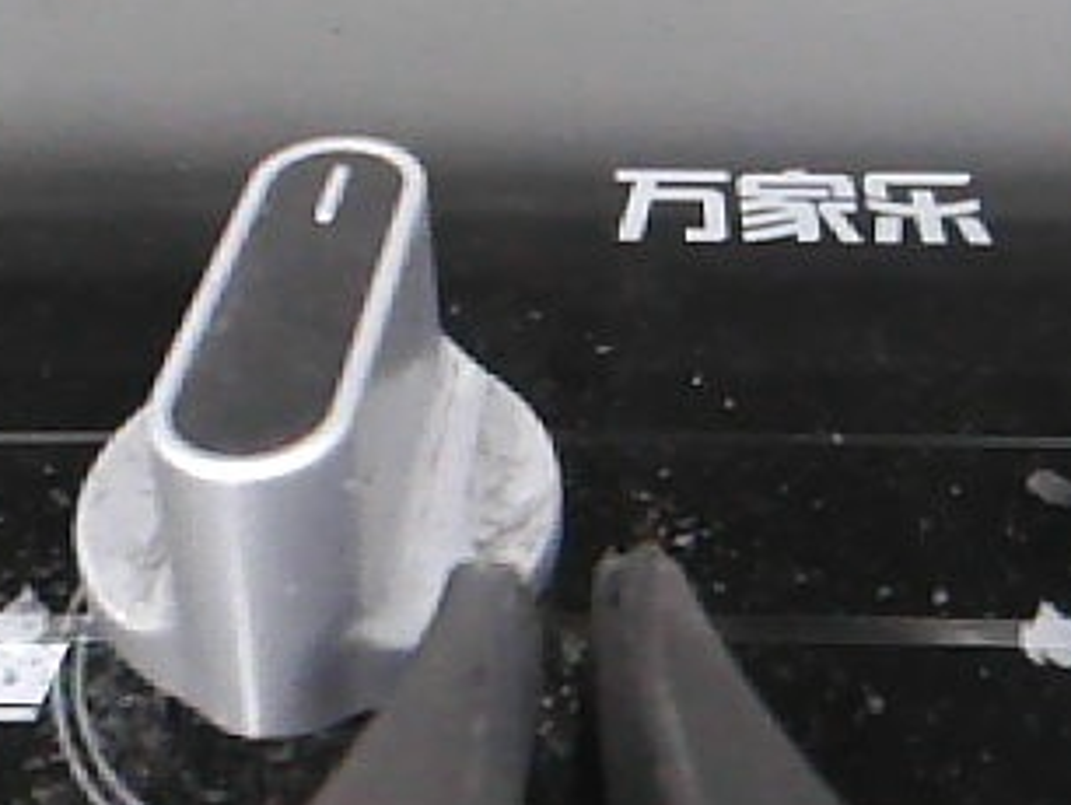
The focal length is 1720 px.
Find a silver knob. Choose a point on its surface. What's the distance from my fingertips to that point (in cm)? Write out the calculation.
Where the fingertips would meet: at (559, 686), depth: about 11.6 cm
Silver knob: at (309, 442), depth: about 12.6 cm
Ahead = object depth - fingertip depth = 12.6 - 11.6 = 1.0 cm
Right of the fingertips: about -1.8 cm
Down from the fingertips: about -1.5 cm
Straight-line distance = sqrt(ahead^2 + right^2 + down^2) = sqrt(1.0^2 + (-1.8)^2 + (-1.5)^2) = 2.5 cm
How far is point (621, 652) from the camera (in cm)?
9.8
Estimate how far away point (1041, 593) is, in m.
0.166
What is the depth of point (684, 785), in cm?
8.5
